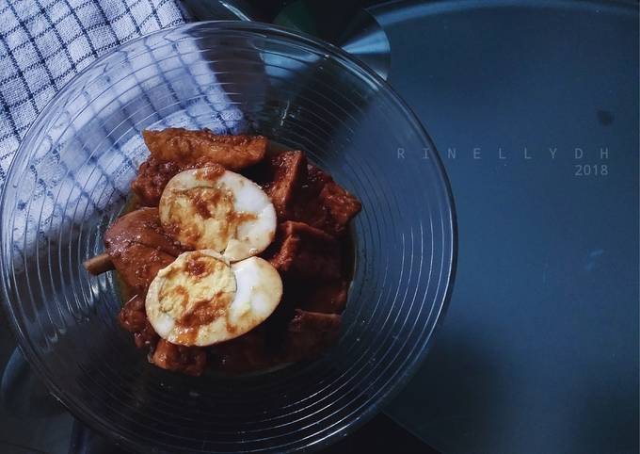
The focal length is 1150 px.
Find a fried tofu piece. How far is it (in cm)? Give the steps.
Pixel: (205, 147)
Opposite edges: (144, 140), (265, 152)
Size in pixels = sqrt((265 - 144)^2 + (152 - 140)^2) = 122 px
Real size ≈ 5.1 cm
Depth = focal length * real size / size in pixels = 1150 * 5.1 / 122 = 48.1 cm
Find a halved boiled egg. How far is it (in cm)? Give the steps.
Pixel: (211, 298)
Opposite edges: (146, 310), (281, 284)
Size in pixels = sqrt((281 - 146)^2 + (310 - 284)^2) = 137 px
Real size ≈ 5.5 cm
Depth = focal length * real size / size in pixels = 1150 * 5.5 / 137 = 46.2 cm
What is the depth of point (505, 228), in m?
0.540
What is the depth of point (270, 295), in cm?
45.4
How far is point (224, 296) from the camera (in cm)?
45.4
